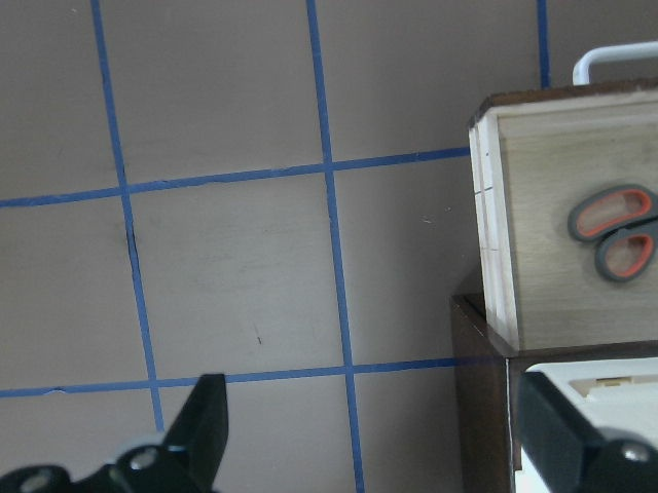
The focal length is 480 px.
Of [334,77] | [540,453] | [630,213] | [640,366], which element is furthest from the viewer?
[334,77]

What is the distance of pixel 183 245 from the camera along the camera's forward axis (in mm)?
558

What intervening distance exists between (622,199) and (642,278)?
7.1cm

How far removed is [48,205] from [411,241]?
0.432 meters

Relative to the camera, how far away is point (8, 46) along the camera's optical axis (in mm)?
558

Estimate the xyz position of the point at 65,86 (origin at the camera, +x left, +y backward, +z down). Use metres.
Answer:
(0.314, -0.556, -0.186)

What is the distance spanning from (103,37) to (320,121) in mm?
271

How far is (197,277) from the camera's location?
560mm

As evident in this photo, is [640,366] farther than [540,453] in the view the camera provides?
Yes

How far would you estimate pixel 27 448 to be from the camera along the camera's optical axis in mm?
591

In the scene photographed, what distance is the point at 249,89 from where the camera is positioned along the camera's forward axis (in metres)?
0.540

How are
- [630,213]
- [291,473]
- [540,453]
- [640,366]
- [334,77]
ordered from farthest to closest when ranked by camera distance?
[291,473] > [334,77] > [630,213] > [640,366] > [540,453]

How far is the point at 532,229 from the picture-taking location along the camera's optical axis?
41.0 centimetres

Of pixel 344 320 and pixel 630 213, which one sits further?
pixel 344 320

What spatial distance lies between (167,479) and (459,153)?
0.490m

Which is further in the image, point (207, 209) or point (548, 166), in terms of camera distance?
point (207, 209)

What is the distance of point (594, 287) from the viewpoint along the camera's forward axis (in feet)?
1.343

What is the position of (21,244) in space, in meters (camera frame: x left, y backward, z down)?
(0.378, -0.573, -0.001)

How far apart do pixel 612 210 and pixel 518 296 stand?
107 millimetres

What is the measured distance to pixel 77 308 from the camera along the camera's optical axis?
57.3cm

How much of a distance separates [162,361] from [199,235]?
0.158 metres

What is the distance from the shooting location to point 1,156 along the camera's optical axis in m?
0.567

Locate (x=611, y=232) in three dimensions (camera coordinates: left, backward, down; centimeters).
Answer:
(-23.8, -40.6, -1.1)
